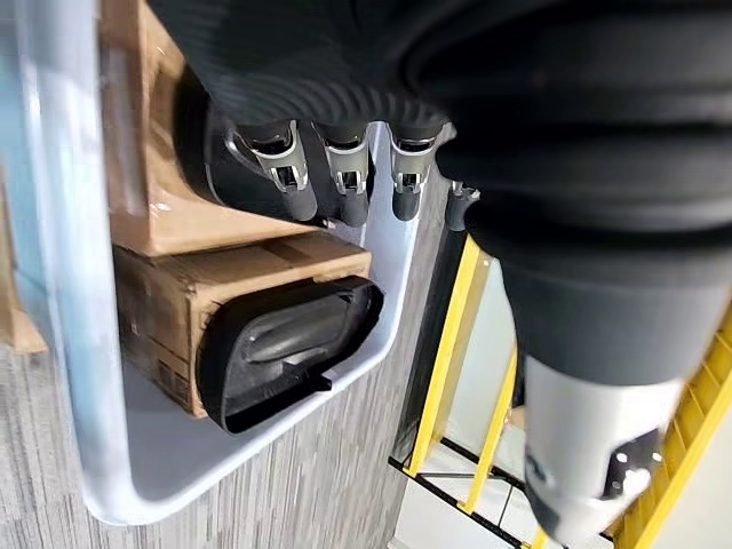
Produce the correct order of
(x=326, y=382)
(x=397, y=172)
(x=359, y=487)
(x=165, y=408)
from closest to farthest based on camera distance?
(x=397, y=172) → (x=165, y=408) → (x=326, y=382) → (x=359, y=487)

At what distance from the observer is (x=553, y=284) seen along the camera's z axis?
63 millimetres

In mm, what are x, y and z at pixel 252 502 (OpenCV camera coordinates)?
(-349, 596, 1032)

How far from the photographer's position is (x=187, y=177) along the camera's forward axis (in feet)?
1.093

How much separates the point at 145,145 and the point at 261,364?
24.5 cm

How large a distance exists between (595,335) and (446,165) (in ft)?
0.143

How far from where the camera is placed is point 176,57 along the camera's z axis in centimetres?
29.7

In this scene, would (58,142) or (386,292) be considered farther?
(386,292)

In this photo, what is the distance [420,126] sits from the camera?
108 millimetres

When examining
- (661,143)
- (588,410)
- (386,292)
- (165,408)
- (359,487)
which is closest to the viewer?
(661,143)

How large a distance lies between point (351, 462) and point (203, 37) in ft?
5.368

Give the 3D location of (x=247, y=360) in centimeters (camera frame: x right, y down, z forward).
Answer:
(-14.1, 7.3, 40.0)

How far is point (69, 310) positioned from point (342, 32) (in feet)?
0.757

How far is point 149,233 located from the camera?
1.086 ft

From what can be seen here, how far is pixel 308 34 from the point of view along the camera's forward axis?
69mm

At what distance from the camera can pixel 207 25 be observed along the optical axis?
0.074 meters

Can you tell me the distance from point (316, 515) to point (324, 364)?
1.166m

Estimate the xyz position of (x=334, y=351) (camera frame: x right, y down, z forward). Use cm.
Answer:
(-5.7, 8.3, 52.4)

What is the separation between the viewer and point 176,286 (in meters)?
0.359

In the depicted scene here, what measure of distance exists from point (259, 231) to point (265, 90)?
38.4cm

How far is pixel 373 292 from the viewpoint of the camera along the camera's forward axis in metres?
0.569
